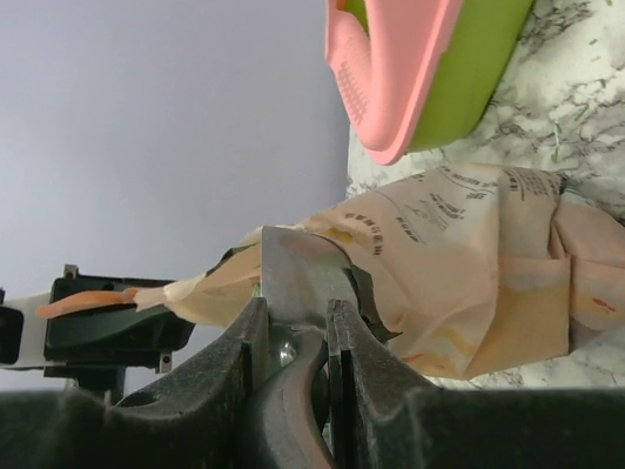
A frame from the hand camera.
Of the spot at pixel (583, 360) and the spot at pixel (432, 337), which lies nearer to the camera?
spot at pixel (432, 337)
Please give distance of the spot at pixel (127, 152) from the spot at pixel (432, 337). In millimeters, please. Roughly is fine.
706
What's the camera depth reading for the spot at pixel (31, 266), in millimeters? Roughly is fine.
801
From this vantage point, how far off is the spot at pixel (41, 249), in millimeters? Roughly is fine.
799
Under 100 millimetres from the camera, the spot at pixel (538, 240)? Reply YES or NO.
NO.
